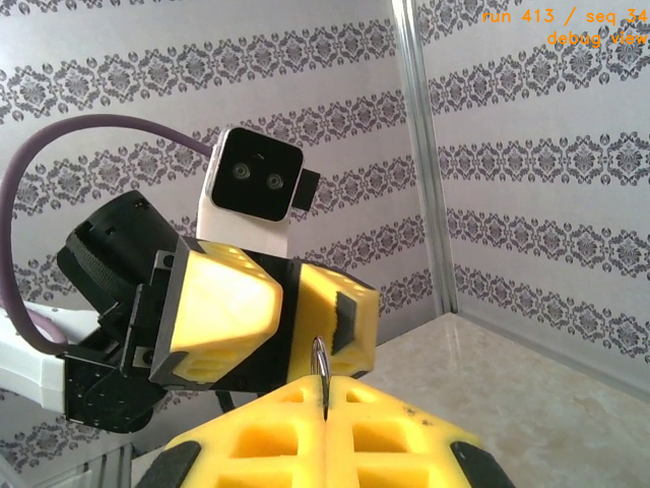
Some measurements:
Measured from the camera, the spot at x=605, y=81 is 52.1 cm away.
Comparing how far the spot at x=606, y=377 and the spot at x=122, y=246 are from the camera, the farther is the spot at x=606, y=377.
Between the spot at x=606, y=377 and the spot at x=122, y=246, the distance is 72.4 cm.
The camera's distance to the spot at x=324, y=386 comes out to 8.4 cm.
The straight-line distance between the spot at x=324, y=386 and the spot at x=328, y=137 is 74.0 cm.
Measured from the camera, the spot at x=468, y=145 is 77.1 cm away.
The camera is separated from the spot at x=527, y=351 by 72.9 cm.
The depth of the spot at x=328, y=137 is 78.2 cm.
